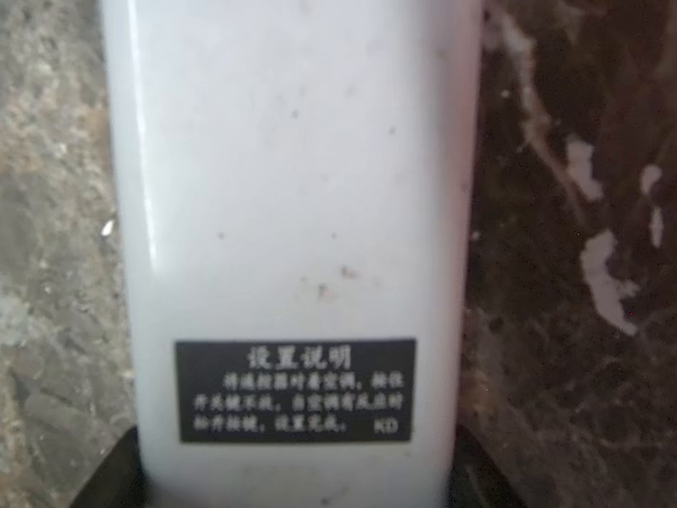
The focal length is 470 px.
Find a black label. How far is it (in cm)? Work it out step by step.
Position in the image: (295, 388)
Edge pixels: (176, 393), (413, 390)
Apparent span = √((413 - 176)² + (393 - 390)²) = 237 px
Physical span ≈ 3.6 cm
Depth = focal length × physical span / apparent span = 470 × 3.6 / 237 = 7.1 cm
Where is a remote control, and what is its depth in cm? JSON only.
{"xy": [292, 113], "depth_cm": 6.4}
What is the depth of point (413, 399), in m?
0.07
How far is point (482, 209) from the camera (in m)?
0.09
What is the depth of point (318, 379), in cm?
7.1
